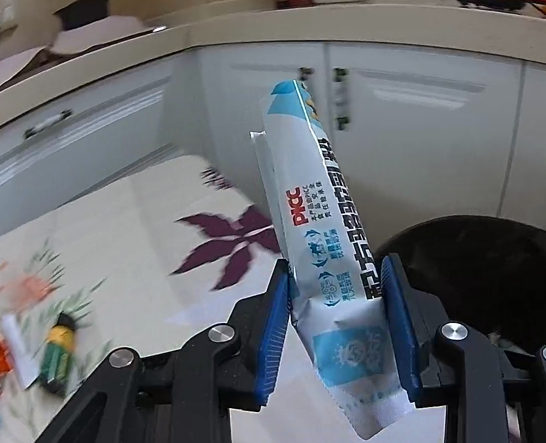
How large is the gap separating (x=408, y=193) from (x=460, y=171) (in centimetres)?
11.6

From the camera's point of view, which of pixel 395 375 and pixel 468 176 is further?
pixel 468 176

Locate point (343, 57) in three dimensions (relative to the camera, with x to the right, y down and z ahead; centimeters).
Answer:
(11.4, -28.4, 53.1)

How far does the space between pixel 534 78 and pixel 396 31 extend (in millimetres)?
218

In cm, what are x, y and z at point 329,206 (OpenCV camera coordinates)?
(2.0, -0.5, 11.8)

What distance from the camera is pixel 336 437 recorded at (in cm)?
15.6

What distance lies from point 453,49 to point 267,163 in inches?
16.92

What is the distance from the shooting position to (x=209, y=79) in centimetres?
80.6

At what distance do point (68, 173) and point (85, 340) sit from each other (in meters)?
0.546

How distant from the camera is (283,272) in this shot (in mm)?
116

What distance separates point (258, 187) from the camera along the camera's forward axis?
908 millimetres

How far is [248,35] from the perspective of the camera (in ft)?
2.053

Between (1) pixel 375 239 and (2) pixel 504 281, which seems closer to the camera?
(2) pixel 504 281

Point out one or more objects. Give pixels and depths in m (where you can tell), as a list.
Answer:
- cluttered counter (443, 17): 0.358 m
- long blue-and-white wrapper (320, 222): 0.118 m
- small green bottle (57, 353)
- black trash bin (514, 272): 0.357 m
- floral tablecloth (120, 233): 0.348 m

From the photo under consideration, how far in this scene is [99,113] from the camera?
0.662m

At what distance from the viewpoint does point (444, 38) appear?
0.377 meters

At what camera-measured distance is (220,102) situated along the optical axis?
823mm

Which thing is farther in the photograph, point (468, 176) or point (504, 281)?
point (468, 176)
